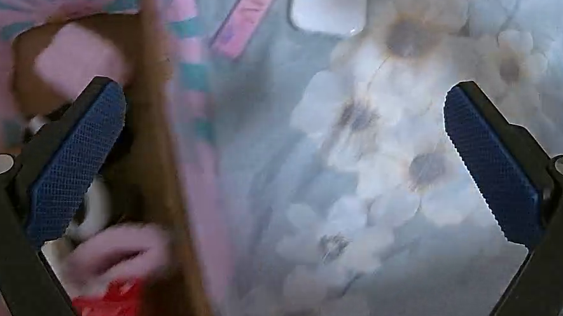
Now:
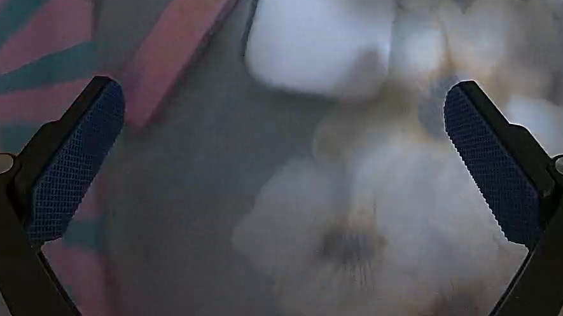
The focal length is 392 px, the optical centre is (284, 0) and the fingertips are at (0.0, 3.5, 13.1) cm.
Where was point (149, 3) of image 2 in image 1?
out of view
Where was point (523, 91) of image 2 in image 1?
[447, 32]
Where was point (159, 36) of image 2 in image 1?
[241, 9]
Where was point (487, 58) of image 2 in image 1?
[423, 14]
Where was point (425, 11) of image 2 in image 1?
out of view
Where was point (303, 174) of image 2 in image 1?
[327, 78]
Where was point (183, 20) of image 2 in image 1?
[254, 0]
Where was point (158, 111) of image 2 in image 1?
[243, 49]
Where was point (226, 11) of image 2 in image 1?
out of view
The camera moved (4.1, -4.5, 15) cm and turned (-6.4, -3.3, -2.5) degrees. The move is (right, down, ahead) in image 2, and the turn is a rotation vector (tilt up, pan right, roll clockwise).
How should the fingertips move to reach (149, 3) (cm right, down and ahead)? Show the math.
In image 1: out of view, so can't triangulate
Depth ≈ 19.4 cm
Right of the camera ≈ -7.0 cm
Down from the camera ≈ 0.2 cm
From the fingertips = (right, down, depth) - fingertips = (-7.0, 0.2, 19.4) - (0.0, 3.5, 13.1) = (-7.0, -3.3, 6.3) cm
Between the fingers? no
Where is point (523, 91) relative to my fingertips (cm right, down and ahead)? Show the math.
In image 1: (447, 32)
Lens distortion: too large to triangulate
Depth ≈ 16.4 cm
Right of the camera ≈ 11.8 cm
Down from the camera ≈ 4.5 cm
From the fingertips = (right, down, depth) - fingertips = (11.8, 4.5, 16.4) - (0.0, 3.5, 13.1) = (11.8, 1.0, 3.3) cm
Between the fingers? no
